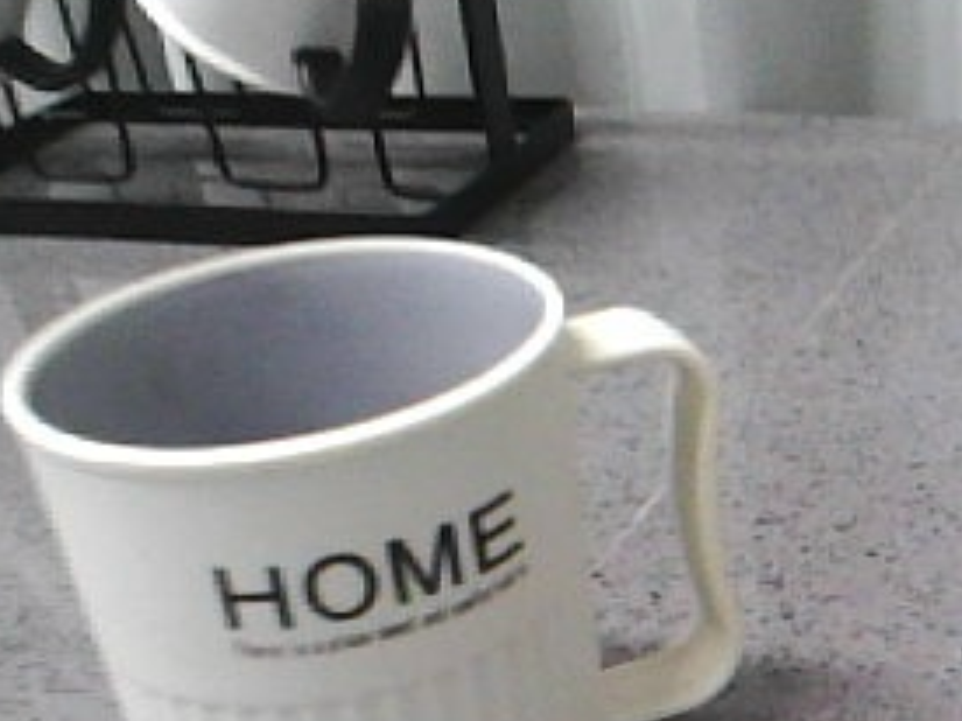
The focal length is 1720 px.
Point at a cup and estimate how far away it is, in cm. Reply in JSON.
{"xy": [299, 453], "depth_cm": 22.2}
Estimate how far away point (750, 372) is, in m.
0.47
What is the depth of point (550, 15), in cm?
70.6
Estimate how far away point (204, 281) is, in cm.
27.5
